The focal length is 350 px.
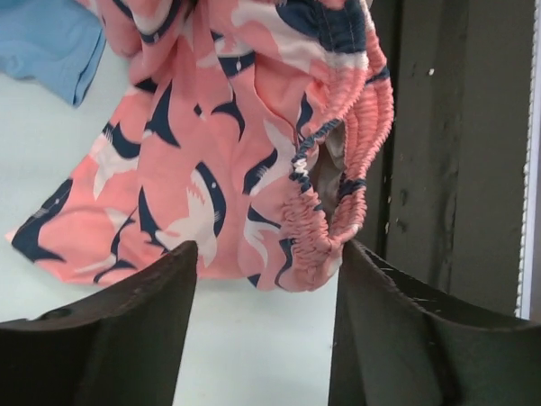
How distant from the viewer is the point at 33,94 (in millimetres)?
417

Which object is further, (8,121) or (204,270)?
(8,121)

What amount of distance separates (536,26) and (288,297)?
34.5cm

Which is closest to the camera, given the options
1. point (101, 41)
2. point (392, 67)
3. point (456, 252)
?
point (456, 252)

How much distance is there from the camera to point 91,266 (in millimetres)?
354

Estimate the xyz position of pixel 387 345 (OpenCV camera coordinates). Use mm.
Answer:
(31, 38, 92)

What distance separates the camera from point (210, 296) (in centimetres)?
36.4

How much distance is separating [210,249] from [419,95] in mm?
253

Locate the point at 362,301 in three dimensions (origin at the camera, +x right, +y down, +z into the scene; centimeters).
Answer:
(3.1, 3.3, 11.7)

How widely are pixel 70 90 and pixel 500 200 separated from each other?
1.515ft

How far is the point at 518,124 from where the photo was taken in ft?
1.05

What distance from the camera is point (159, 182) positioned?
1.177 ft

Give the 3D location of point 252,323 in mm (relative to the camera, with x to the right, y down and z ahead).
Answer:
(-18, 122, 355)

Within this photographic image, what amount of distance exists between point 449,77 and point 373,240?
17.3cm

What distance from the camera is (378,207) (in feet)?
1.13

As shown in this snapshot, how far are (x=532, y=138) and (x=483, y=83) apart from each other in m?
0.07

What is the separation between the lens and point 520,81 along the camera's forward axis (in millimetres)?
322

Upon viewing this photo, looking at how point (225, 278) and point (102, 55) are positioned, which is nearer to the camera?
point (225, 278)

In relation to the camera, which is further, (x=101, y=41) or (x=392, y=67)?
(x=101, y=41)

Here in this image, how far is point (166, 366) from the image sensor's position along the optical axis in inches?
4.20

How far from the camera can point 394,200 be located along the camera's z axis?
0.34 metres

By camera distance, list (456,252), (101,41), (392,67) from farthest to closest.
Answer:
(101,41) → (392,67) → (456,252)

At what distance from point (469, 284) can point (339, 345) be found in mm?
134
